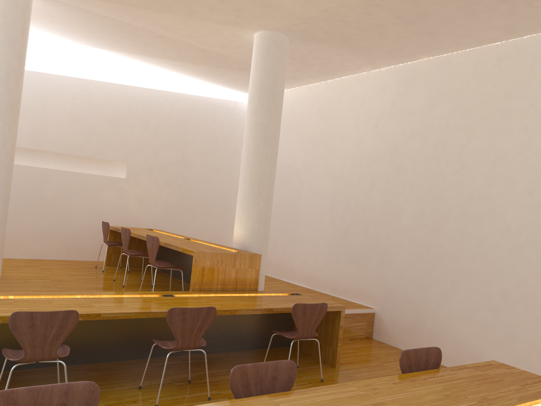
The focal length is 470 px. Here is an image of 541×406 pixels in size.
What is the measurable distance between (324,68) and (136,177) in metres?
3.58

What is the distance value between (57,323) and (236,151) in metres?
6.28

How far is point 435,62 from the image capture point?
18.0 ft

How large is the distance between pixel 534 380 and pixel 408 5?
332 centimetres

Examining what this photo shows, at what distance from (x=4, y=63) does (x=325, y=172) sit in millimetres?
4292

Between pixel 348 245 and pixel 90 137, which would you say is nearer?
pixel 348 245

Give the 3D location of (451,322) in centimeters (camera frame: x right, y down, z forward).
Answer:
(193, 127, 499)

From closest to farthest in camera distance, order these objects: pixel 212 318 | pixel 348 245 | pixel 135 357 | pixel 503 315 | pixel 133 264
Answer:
pixel 212 318 < pixel 135 357 < pixel 503 315 < pixel 348 245 < pixel 133 264

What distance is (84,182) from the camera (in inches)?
291

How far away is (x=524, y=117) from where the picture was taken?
456 centimetres

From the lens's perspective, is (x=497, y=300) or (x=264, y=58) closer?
(x=497, y=300)

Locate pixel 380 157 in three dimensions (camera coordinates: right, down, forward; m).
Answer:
(1.42, -0.59, 6.09)

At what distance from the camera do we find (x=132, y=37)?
20.8 feet

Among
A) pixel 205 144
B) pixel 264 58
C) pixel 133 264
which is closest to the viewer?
pixel 264 58

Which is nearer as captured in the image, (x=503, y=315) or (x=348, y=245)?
(x=503, y=315)

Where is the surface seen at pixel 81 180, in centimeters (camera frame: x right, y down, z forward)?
(-297, -36, 738)

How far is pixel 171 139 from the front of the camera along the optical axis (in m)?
8.18

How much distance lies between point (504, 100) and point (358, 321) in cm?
296

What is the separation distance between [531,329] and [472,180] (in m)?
1.56

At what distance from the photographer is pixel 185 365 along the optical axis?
13.7ft

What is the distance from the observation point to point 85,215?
744 centimetres

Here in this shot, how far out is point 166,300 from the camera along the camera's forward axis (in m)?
3.96

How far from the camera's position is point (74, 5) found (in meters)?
5.53
